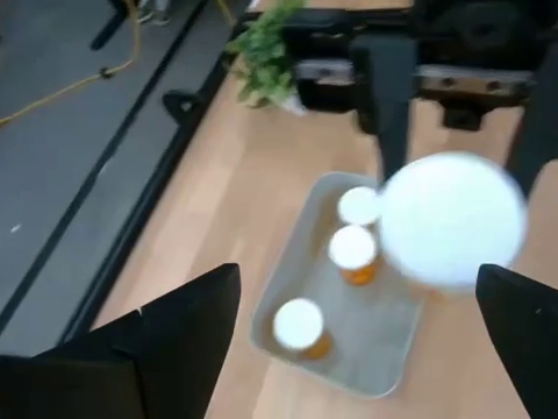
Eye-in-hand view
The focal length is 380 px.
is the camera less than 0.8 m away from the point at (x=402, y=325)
Yep
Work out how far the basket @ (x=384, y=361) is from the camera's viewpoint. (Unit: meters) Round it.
0.37 m
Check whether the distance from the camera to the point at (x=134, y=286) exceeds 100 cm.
Nope
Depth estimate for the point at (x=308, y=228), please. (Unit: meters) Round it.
0.47 m
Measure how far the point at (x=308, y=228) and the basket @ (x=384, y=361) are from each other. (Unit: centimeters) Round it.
18 cm
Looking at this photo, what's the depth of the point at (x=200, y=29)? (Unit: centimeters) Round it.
253 cm
